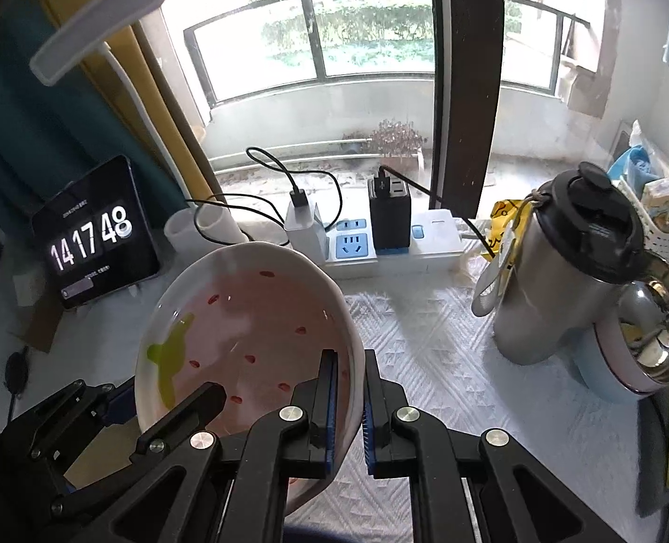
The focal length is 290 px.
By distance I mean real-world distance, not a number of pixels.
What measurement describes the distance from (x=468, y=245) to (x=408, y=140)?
1406 mm

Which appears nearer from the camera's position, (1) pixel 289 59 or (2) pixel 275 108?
(1) pixel 289 59

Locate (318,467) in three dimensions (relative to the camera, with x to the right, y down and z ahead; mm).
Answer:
(-5, 52, 64)

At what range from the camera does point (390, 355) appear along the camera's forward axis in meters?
0.253

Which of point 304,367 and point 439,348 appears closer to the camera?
point 304,367

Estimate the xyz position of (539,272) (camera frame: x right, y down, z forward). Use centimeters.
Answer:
(12.4, 0.0, 14.5)

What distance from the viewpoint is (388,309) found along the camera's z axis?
0.281m

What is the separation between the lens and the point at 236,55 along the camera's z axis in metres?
1.358

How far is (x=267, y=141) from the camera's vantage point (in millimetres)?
1739

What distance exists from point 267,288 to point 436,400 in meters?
0.174

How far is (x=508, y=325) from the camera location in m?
0.206

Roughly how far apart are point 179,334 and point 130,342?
24.7 cm

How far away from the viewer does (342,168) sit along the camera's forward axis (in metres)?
1.630

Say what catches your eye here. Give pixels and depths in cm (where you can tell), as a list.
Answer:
- glazed balcony window (312,35)
- white quilted cloth (444,350): 24.5 cm

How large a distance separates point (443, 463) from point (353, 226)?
284 mm

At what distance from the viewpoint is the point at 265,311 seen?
153 millimetres

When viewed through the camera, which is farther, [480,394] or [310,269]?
[480,394]

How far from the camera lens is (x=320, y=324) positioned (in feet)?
0.464
